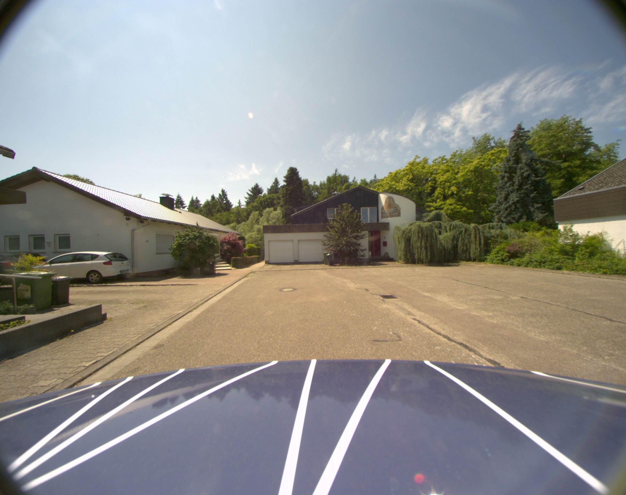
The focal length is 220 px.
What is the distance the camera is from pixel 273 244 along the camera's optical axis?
810 inches

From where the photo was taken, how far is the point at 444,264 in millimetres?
16938

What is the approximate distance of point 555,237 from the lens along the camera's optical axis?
12225 mm

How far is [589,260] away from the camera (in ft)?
34.8

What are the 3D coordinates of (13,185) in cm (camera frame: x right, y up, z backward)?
(-1711, 367, -1249)

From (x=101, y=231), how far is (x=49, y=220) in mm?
3110

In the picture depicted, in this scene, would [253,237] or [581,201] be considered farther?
[253,237]

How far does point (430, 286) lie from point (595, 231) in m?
12.0

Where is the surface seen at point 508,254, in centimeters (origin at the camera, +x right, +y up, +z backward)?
(1253, -31, -1417)

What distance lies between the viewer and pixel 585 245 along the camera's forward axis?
11.3 meters

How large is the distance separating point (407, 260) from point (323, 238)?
7.44m

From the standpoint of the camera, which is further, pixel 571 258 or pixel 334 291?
pixel 571 258

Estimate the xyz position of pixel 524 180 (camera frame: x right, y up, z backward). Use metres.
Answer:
(26.29, 8.71, -27.54)

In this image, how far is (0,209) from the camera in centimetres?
702

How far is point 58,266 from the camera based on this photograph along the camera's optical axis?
35.0 feet

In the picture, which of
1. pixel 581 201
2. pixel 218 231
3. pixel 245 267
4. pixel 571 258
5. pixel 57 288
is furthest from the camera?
pixel 218 231

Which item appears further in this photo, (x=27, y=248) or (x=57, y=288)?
(x=27, y=248)

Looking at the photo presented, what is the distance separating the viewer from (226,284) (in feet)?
35.9

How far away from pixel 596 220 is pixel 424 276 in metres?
10.5

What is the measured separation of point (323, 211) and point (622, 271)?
59.1 ft

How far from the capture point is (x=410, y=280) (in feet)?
34.9

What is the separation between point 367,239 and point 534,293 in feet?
44.3

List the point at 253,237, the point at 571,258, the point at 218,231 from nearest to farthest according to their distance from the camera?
1. the point at 571,258
2. the point at 218,231
3. the point at 253,237
